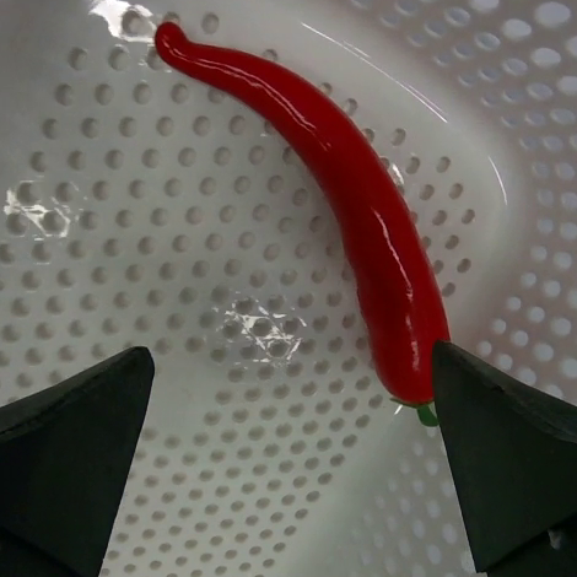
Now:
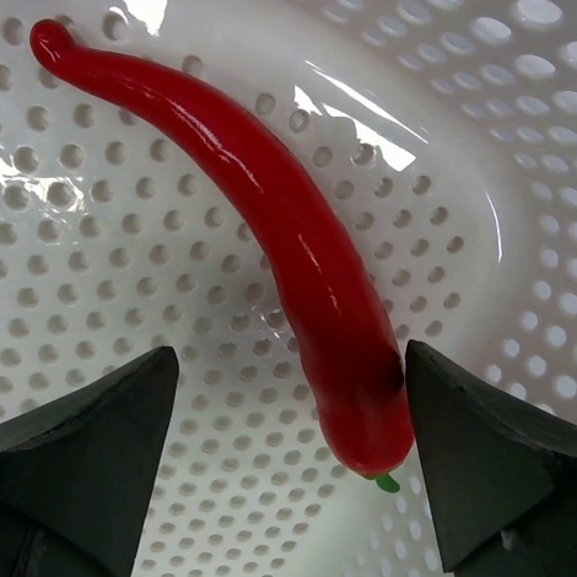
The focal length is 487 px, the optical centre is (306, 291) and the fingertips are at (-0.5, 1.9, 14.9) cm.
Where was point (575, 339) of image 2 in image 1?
[566, 293]
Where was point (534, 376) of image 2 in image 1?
[534, 324]
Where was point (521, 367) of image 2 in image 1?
[523, 318]
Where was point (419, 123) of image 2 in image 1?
[442, 111]
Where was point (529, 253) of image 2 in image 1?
[528, 224]
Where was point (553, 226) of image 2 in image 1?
[549, 199]
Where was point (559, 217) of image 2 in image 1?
[554, 190]
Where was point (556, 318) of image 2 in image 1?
[552, 275]
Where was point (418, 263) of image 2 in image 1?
[437, 231]
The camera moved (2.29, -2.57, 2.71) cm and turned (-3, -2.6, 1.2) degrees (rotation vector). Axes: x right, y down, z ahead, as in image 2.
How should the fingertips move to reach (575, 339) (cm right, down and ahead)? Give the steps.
In image 1: (566, 293)
Lens distortion: small
Without the rotation = (566, 293) rotated by (3, 2.6, -1.2) degrees = (595, 261)
Parallax in y = 261 - 339 = -78 px
Pixels from centre = 261 - 291 = -30 px
Depth = (focal length * move down - pixels from centre * move ahead) / parallax = (487 * (-2.57) - (-30) * 2.71) / (-78) = (-1251.59 - (-81.3)) / (-78) = -1170.29 / (-78) = 15.0 cm
Right of the camera = (x - centre x) * depth / focal length = (575 - 306) * 15.0 / 487 = 8.3 cm
Down from the camera = (y - centre y) * depth / focal length = (339 - 291) * 15.0 / 487 = 1.5 cm
Offset = (right, down, depth) - fingertips = (8.3, 1.5, 15.0) - (-0.5, 1.9, 14.9) = (8.8, -0.4, 0.1) cm
Between the fingers? no
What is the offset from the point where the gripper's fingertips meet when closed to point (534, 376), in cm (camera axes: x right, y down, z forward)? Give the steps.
In image 1: (534, 324)
Lens distortion: small
Without the rotation = (534, 324) rotated by (3, 2.6, -1.2) degrees = (561, 294)
Parallax in y = 294 - 376 = -82 px
Pixels from centre = 294 - 291 = 3 px
Depth = (focal length * move down - pixels from centre * move ahead) / parallax = (487 * (-2.57) - 3 * 2.71) / (-82) = (-1251.59 - 8.13) / (-82) = -1259.72 / (-82) = 15.4 cm
Right of the camera = (x - centre x) * depth / focal length = (534 - 306) * 15.4 / 487 = 7.2 cm
Down from the camera = (y - centre y) * depth / focal length = (376 - 291) * 15.4 / 487 = 2.7 cm
Offset = (right, down, depth) - fingertips = (7.2, 2.7, 15.4) - (-0.5, 1.9, 14.9) = (7.7, 0.8, 0.5) cm
Between the fingers? no
